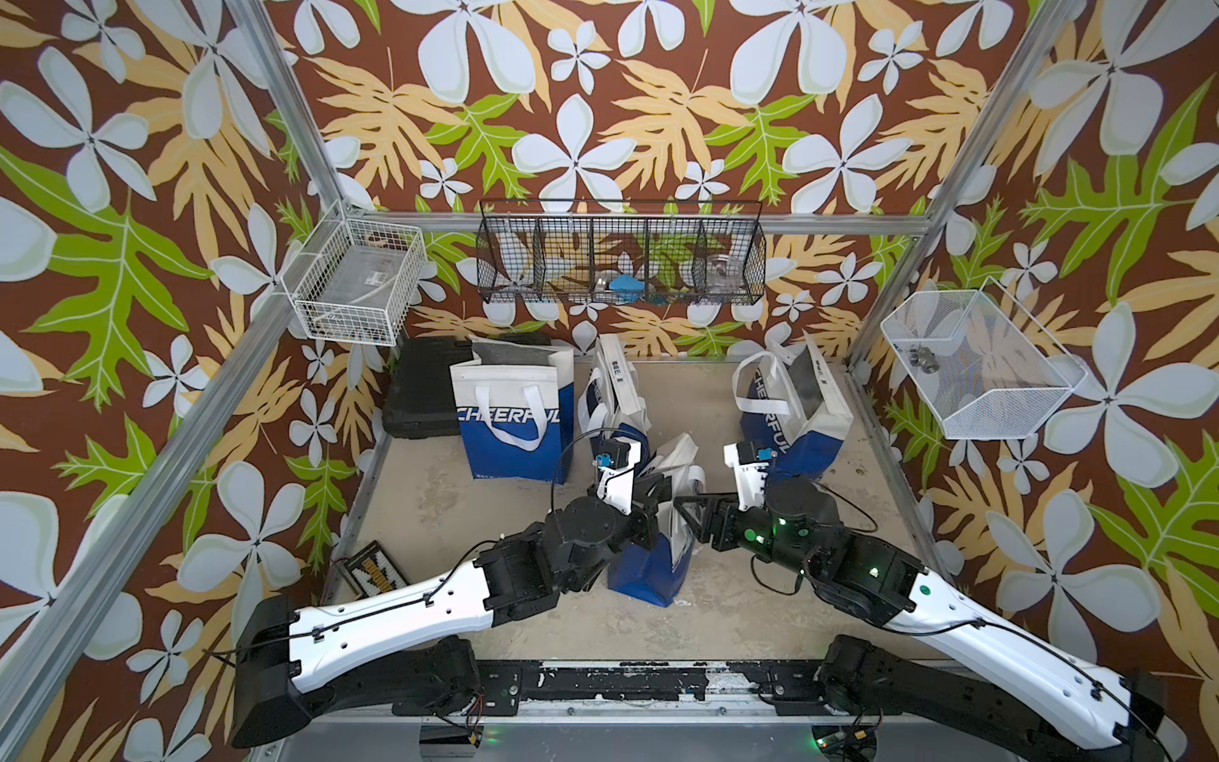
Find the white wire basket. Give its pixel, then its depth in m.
(356, 291), 0.858 m
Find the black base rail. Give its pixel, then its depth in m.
(502, 688), 0.756 m
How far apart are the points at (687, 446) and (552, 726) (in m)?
0.49
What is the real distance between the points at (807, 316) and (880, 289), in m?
0.17
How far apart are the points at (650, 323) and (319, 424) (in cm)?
76.1
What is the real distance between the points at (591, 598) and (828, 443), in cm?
52.0
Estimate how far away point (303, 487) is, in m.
0.84
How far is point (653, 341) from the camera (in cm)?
123.1
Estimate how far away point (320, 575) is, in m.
0.90
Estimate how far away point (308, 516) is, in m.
0.86
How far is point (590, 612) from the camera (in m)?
0.84
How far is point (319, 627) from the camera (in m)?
0.43
